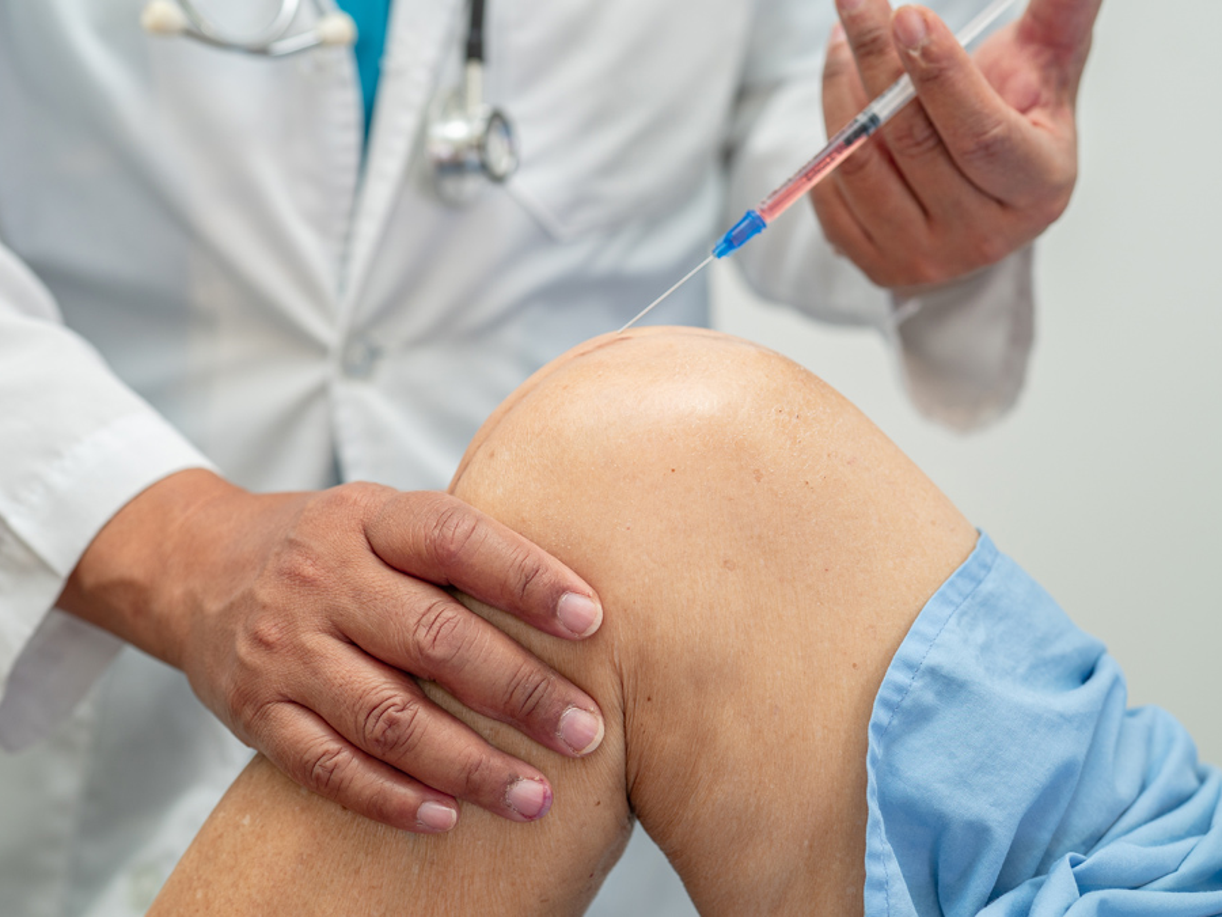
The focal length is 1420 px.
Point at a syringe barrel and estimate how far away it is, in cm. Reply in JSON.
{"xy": [820, 165], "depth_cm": 50.8}
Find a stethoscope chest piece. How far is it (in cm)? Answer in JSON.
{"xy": [470, 140], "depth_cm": 59.9}
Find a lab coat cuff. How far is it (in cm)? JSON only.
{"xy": [33, 571], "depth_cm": 52.0}
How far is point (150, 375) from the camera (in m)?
0.639
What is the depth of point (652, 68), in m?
0.679
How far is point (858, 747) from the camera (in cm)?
40.5
